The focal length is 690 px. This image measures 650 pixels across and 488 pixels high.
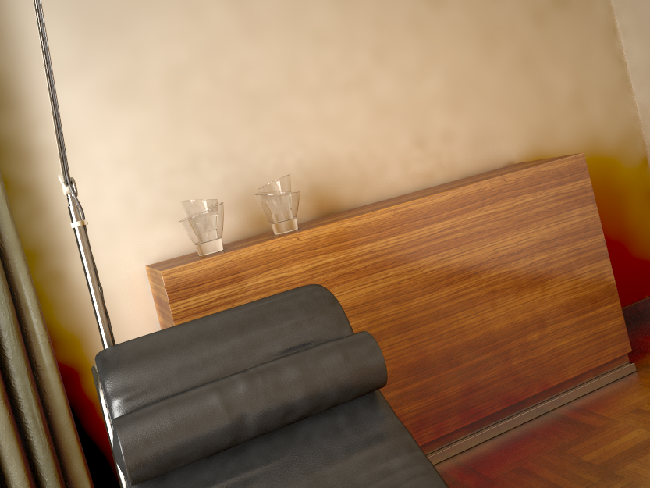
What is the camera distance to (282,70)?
268 cm

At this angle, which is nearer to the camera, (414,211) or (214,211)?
(214,211)

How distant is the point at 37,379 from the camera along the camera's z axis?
217cm

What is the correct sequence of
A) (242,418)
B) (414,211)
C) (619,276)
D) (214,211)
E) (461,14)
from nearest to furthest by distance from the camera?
(242,418), (214,211), (414,211), (461,14), (619,276)

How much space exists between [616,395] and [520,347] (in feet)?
1.35

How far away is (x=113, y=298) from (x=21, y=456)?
606 millimetres

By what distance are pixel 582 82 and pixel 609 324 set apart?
1.20 metres

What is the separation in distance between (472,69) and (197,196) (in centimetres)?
135

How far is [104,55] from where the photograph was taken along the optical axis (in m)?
2.45

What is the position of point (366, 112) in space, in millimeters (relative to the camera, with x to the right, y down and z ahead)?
(171, -545, 2812)

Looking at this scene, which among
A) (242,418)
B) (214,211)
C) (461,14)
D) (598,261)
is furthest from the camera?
(461,14)

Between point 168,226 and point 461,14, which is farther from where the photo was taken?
point 461,14

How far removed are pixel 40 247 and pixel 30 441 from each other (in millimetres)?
641

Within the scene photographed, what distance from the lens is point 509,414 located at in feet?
8.45

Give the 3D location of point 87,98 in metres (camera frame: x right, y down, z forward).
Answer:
(-0.84, -0.51, 2.43)

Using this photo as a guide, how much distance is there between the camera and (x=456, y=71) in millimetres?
2965

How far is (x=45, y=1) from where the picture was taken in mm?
2376

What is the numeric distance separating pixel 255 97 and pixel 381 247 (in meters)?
0.80

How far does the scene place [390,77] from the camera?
112 inches

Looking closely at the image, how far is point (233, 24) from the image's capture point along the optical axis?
261cm

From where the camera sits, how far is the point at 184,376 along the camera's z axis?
1.53 m

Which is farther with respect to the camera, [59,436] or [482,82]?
[482,82]

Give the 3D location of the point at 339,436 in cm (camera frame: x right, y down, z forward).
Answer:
(3, 40, 150)
